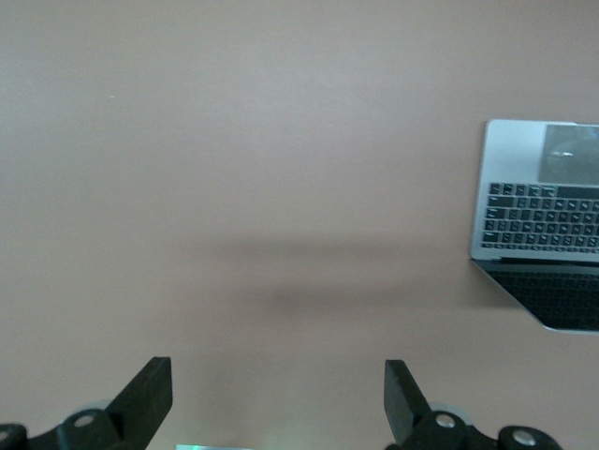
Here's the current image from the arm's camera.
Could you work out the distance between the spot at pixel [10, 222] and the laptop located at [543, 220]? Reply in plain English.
They're about 84 cm apart.
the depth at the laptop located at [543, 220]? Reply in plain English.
About 55 cm.
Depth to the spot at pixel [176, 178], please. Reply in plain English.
56 cm from the camera.
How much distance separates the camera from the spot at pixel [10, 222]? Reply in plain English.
Looks like 58 cm.
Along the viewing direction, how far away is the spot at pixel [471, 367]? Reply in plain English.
60 cm or so.
